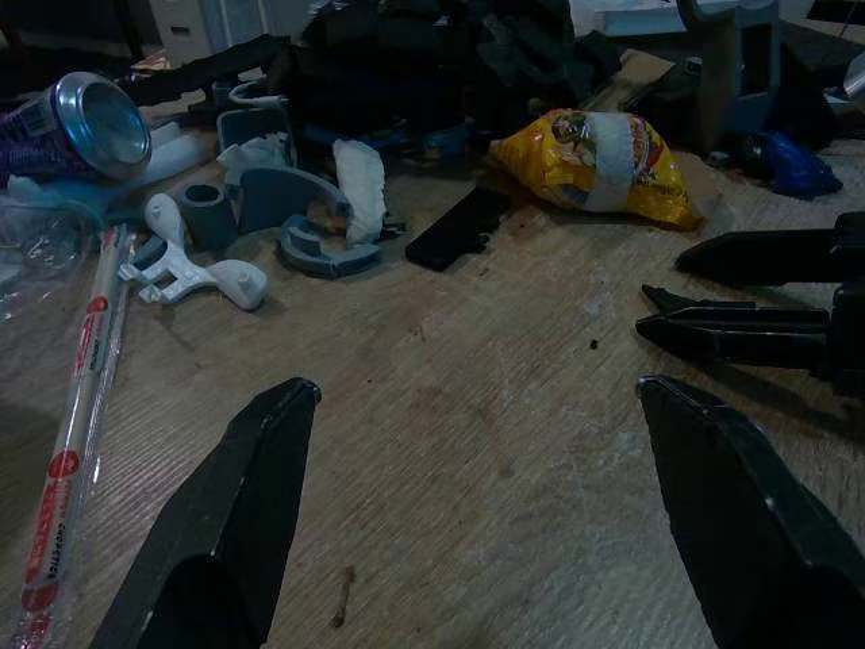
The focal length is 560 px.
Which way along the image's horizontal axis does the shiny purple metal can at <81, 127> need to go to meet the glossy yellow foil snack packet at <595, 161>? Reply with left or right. Right.
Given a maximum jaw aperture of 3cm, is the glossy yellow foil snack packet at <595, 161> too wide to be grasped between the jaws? Yes.
